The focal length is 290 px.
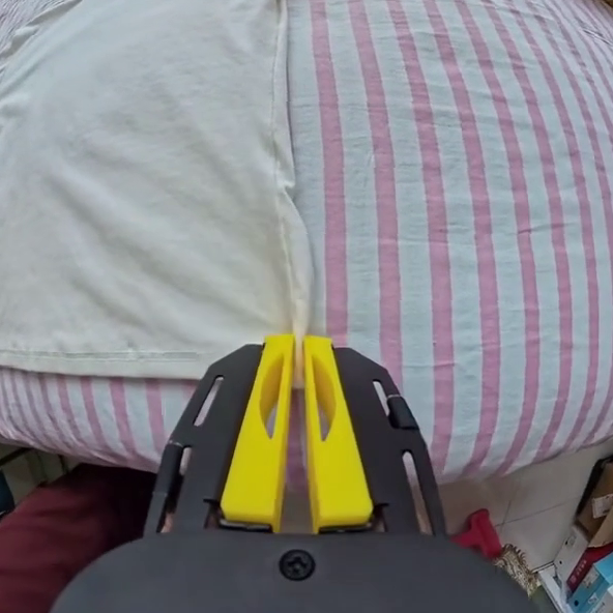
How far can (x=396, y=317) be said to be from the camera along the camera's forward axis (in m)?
0.19

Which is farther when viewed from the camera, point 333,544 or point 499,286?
point 499,286

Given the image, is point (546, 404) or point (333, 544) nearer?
point (333, 544)

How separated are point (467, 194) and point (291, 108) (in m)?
0.14

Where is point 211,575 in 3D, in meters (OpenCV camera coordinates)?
(-0.017, 0.048, 0.036)

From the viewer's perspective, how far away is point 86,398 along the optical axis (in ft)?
0.66

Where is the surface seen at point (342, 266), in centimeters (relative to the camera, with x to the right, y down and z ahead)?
(2.4, -2.7, 19.1)

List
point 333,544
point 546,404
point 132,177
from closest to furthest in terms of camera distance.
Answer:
point 333,544 → point 546,404 → point 132,177

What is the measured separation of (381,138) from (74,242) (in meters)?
0.27

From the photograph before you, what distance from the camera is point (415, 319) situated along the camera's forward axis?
18.5 cm

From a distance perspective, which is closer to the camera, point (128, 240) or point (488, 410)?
point (488, 410)

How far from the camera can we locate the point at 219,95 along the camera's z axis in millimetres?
190

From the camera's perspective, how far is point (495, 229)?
0.597 feet

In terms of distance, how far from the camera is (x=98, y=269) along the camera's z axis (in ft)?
0.66

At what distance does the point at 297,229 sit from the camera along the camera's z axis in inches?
7.22

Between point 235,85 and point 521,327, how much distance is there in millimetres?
280

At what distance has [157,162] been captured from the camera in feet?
0.64

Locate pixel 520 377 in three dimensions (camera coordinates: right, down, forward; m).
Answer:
(0.156, 0.047, 0.173)

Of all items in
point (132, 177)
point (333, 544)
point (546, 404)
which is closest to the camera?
point (333, 544)

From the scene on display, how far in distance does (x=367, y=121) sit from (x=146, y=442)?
305 mm

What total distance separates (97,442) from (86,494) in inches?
8.74

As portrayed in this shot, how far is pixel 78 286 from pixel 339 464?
25.3 centimetres

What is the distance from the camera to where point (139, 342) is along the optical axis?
0.20 m
